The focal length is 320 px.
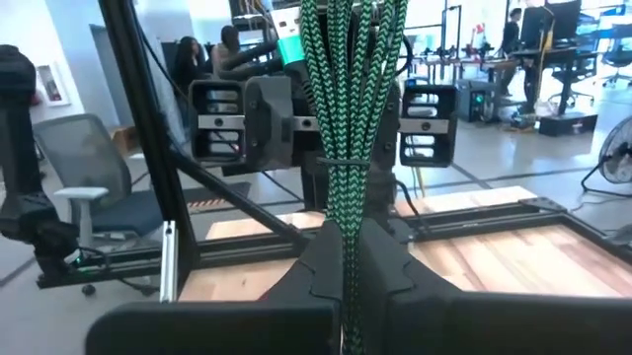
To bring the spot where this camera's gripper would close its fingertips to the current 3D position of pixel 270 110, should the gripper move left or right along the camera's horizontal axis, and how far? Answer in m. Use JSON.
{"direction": "left", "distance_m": 0.039}

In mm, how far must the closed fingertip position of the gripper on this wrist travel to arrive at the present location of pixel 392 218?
574

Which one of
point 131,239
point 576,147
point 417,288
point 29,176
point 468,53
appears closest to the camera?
point 417,288

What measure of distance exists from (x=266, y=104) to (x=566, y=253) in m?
0.608

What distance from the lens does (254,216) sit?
1.944 feet

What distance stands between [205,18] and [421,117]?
16.339 feet

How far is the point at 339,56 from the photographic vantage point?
0.346ft

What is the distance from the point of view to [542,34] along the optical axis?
3.800 meters

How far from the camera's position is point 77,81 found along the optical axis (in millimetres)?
4175

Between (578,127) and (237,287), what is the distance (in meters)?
4.722

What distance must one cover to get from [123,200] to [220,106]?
222.2 cm

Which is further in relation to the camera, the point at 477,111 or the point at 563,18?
the point at 477,111

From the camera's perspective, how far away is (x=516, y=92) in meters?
4.632

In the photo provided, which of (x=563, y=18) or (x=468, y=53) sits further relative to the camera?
(x=468, y=53)

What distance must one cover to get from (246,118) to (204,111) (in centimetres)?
4.0

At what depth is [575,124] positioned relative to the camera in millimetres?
3814

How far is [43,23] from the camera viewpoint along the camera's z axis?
3843 millimetres

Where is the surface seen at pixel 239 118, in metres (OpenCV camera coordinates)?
(-0.052, -0.043, 0.227)

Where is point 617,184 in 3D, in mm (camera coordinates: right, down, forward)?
(2530, 45, 2647)

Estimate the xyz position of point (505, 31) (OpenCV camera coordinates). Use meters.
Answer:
(2.574, -1.995, 4.271)

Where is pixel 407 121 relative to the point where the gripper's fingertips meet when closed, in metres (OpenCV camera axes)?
(0.054, -0.058, 0.112)

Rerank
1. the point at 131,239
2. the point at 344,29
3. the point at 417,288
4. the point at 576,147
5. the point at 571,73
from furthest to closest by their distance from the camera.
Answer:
1. the point at 571,73
2. the point at 576,147
3. the point at 131,239
4. the point at 344,29
5. the point at 417,288

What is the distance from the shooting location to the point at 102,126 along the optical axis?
7.116ft

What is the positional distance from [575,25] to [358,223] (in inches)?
199.61

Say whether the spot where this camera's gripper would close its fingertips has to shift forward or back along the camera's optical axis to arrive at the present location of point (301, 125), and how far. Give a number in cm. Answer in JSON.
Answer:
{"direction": "forward", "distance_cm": 11.5}

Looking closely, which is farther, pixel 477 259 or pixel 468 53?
pixel 468 53

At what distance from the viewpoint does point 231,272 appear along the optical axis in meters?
0.600
